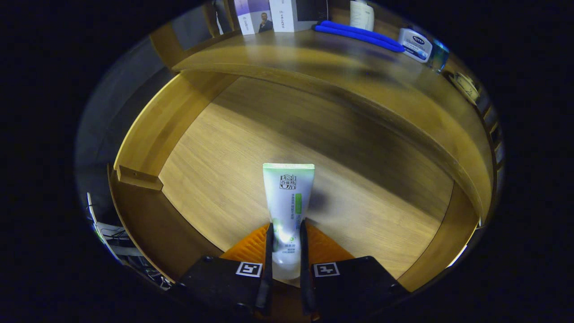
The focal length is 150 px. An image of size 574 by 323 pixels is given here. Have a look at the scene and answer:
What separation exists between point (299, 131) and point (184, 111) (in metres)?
0.196

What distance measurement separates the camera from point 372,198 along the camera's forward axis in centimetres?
15.9

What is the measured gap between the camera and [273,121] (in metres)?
0.203

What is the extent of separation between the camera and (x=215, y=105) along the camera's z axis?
224 mm

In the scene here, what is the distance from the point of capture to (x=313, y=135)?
19.1cm

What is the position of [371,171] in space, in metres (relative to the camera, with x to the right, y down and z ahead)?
(0.103, 0.006, 0.169)

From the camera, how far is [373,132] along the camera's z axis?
0.604ft

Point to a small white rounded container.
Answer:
(416, 45)

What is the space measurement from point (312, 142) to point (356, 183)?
0.270 feet

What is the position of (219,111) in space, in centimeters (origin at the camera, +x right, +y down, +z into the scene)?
(-12.6, -11.4, 22.0)

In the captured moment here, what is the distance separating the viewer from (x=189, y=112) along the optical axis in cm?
19.0

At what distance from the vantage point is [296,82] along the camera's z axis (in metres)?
0.075

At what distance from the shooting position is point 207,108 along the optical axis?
22.4 cm

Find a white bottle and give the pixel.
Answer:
(362, 14)

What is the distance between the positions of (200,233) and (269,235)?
0.412ft

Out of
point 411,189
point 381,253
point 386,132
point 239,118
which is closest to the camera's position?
point 381,253

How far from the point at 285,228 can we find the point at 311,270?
0.210 feet

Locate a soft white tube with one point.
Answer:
(289,197)

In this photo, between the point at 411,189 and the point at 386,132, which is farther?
the point at 386,132

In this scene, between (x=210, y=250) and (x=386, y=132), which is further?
(x=386, y=132)

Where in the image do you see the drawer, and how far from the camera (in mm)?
(188,179), 188 mm
